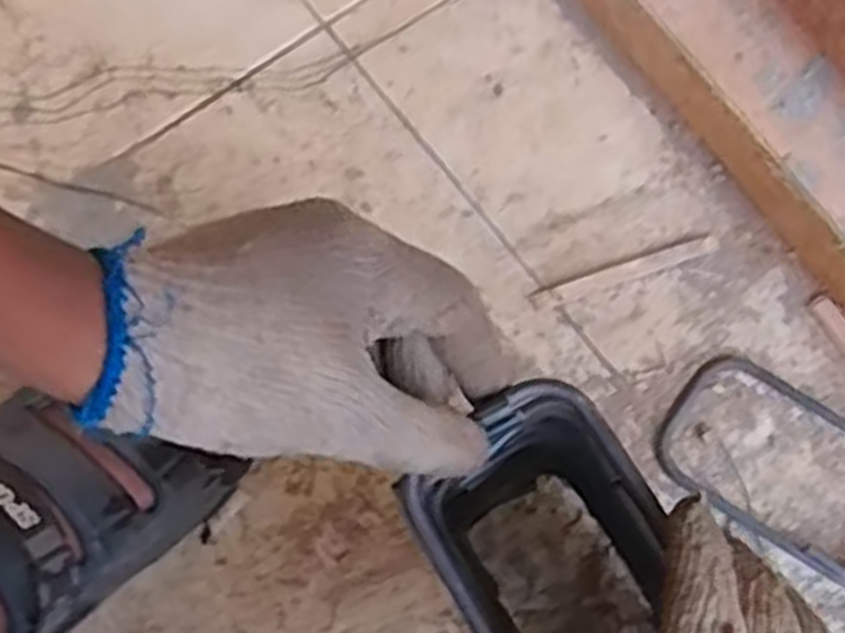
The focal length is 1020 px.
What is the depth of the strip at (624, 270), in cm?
60.0
